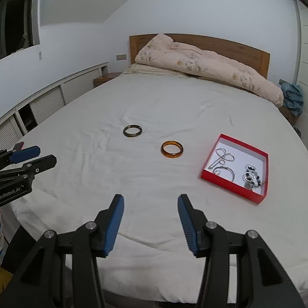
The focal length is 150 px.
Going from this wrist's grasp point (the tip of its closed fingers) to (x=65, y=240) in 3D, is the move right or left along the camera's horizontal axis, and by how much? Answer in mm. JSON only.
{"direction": "left", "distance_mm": 48}

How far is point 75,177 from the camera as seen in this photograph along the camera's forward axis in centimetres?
40.9

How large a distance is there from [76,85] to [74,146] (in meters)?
1.494

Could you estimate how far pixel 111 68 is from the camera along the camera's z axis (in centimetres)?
198.8

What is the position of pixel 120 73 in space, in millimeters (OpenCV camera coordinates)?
(-497, -1221, 1915)

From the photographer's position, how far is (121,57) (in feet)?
5.944

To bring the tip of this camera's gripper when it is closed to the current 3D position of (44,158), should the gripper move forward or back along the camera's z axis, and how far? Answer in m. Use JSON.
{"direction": "forward", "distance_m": 0.025}

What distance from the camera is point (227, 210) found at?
318mm

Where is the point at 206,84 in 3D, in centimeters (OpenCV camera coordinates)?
(47.9, -63.3, 115.3)

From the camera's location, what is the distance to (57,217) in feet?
0.981

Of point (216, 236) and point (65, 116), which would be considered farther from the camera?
point (65, 116)

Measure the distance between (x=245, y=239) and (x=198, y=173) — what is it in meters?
0.361

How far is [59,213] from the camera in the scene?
30.9cm

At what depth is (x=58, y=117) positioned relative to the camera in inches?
29.59

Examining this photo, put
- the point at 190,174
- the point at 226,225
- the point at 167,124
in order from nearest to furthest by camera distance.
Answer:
the point at 226,225
the point at 190,174
the point at 167,124

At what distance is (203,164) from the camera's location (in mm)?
439

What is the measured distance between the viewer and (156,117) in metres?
0.667

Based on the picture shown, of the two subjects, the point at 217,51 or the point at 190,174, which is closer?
the point at 190,174

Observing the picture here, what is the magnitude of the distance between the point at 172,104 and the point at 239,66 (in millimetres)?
1111

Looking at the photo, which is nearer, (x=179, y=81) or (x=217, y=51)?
(x=179, y=81)

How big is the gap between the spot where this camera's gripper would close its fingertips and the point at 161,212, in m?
0.222

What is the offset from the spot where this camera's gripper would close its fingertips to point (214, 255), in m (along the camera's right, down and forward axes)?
(0.030, 0.006, -0.076)

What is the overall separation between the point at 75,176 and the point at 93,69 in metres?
1.926

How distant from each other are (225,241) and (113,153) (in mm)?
465

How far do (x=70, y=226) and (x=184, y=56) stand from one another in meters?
1.664

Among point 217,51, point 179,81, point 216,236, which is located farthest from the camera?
point 217,51

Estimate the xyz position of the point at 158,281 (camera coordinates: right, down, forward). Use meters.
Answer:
(0.011, 0.244, 0.199)
